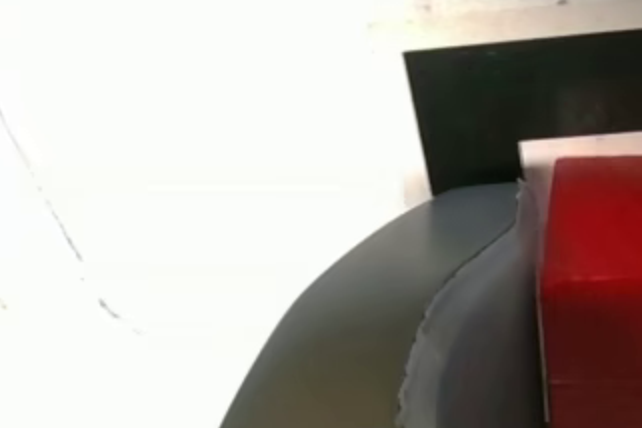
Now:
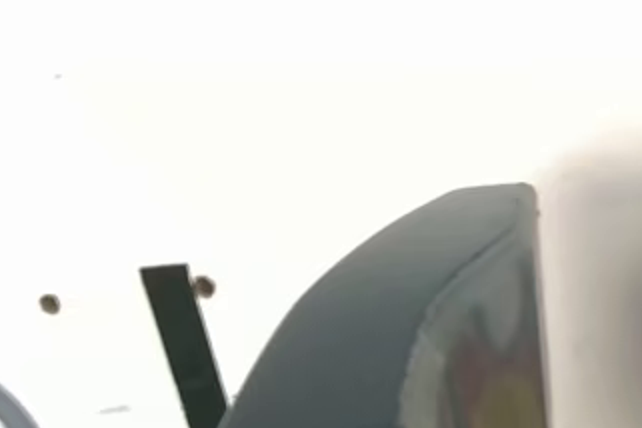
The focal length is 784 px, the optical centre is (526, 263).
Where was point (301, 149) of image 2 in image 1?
out of view
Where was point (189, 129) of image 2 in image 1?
out of view
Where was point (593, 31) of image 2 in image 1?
out of view
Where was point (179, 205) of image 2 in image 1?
out of view
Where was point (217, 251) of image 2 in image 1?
out of view
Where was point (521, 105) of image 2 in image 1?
out of view
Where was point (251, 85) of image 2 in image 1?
out of view
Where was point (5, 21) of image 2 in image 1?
out of view
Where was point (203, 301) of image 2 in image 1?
out of view
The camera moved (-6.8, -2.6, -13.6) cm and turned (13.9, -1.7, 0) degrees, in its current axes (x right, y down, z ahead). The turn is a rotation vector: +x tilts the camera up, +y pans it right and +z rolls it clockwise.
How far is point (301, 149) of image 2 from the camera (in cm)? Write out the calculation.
In image 1: out of view, so can't triangulate
Depth by eye ≈ 26.7 cm
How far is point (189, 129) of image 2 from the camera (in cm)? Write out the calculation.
In image 1: out of view, so can't triangulate
Depth by eye ≈ 26.9 cm
